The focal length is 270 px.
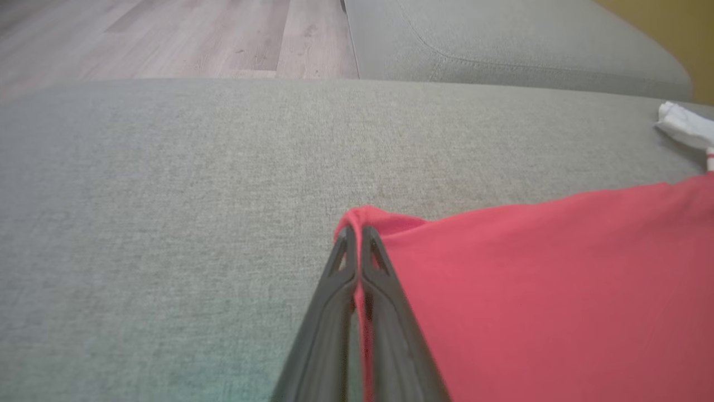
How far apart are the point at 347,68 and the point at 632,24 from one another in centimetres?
79.5

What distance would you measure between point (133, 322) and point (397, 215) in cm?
11.3

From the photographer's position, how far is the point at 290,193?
139mm

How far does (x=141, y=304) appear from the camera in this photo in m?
0.102

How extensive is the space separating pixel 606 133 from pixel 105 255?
1.064ft

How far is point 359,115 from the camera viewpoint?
0.625 ft

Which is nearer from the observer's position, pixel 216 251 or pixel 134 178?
pixel 216 251

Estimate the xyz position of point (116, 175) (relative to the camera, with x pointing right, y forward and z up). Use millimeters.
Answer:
(-129, 142, 21)

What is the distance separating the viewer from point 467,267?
0.389 feet

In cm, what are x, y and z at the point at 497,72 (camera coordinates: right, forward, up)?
(20.1, 38.3, 20.1)

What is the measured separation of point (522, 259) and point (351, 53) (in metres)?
1.149

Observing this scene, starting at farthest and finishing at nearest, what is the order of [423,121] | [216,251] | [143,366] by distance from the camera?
[423,121] > [216,251] > [143,366]

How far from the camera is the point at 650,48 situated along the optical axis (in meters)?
0.450

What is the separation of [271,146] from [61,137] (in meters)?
0.133

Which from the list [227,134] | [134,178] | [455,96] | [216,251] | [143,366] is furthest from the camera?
[455,96]

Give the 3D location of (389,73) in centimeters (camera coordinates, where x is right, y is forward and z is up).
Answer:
(5.7, 47.8, 24.6)

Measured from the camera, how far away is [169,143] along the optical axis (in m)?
0.159

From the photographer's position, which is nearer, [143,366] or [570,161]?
[143,366]

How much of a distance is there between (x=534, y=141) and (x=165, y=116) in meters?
0.248

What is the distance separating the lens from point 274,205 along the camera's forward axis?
134 millimetres

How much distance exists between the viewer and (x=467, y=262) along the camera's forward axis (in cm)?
12.0

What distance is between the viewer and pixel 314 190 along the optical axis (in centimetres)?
14.2

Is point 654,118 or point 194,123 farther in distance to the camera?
point 654,118
